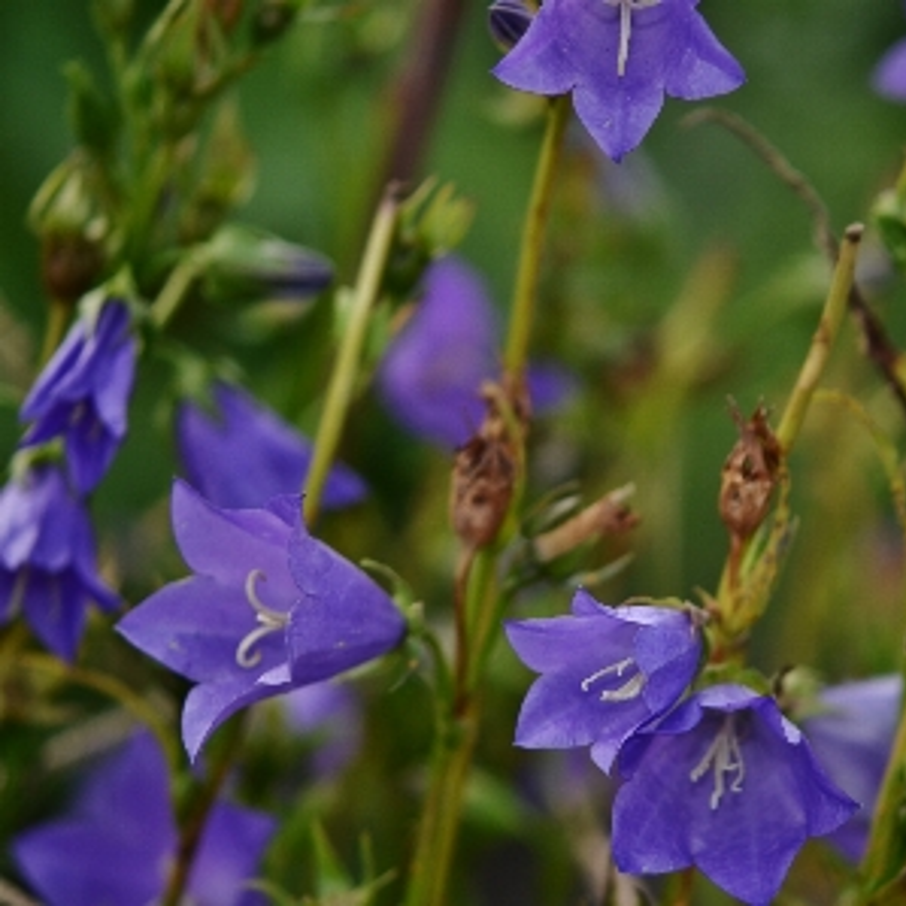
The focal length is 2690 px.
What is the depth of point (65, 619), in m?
0.371
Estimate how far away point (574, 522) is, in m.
0.337
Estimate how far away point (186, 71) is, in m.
0.368
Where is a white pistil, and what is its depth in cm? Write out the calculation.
Pixel: (262, 622)
Opposite edges: (253, 665), (265, 574)
Apparent size = √((265 − 253)² + (665 − 574)²) = 92 px
Physical size ≈ 1.2 cm
Distance = focal length × physical size ÷ apparent size = 2690 × 1.2 ÷ 92 = 35.1 cm
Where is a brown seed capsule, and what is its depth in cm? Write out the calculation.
Pixel: (749, 474)
Opposite edges: (737, 537), (762, 407)
Apparent size = √((762 − 737)² + (537 − 407)²) = 132 px
Physical size ≈ 1.5 cm
Distance = focal length × physical size ÷ apparent size = 2690 × 1.5 ÷ 132 = 30.6 cm
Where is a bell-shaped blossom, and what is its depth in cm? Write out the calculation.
Pixel: (256, 610)
Opposite edges: (119, 625), (389, 598)
Apparent size = √((389 − 119)² + (625 − 598)²) = 271 px
Physical size ≈ 3.4 cm
Distance = focal length × physical size ÷ apparent size = 2690 × 3.4 ÷ 271 = 33.7 cm
